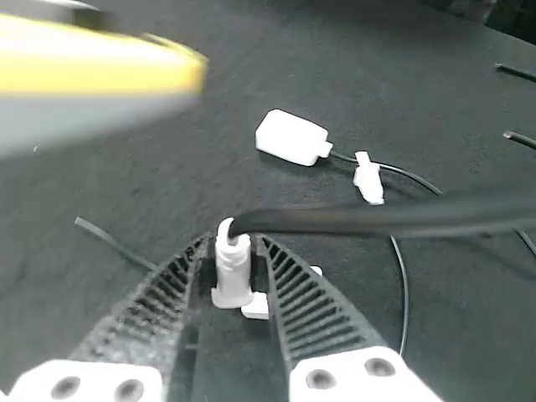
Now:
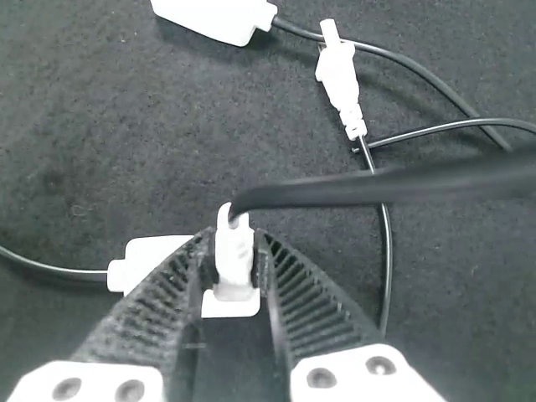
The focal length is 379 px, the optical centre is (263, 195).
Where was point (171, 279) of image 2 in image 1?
on the gripper
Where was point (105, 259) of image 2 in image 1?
hidden
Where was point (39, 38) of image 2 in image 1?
[192, 160]
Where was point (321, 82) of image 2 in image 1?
[357, 186]
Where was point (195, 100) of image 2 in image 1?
[280, 195]
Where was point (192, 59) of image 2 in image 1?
[279, 173]
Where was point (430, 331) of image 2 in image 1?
[439, 345]
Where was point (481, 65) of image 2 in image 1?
[463, 179]
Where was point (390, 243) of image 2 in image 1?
[408, 284]
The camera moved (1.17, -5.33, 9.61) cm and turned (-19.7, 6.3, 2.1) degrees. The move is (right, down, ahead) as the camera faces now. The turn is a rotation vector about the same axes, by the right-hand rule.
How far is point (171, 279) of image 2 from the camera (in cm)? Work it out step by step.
In image 1: it moves with the camera, so can't triangulate
Depth by eye ≈ 10.3 cm
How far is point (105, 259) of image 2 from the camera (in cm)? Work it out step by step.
In image 1: hidden, so can't triangulate
Depth by eye ≈ 15.7 cm
